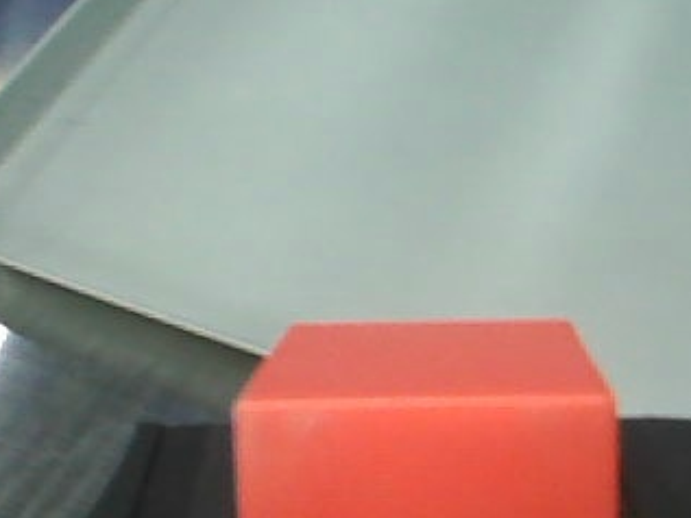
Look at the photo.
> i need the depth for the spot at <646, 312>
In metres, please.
0.299 metres
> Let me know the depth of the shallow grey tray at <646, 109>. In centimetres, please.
34.4 centimetres
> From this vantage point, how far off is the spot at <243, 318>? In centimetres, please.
31.4 centimetres
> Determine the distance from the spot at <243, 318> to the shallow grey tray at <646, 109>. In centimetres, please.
14.6 centimetres
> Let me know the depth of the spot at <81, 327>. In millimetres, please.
320 millimetres
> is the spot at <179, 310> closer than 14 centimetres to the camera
nope
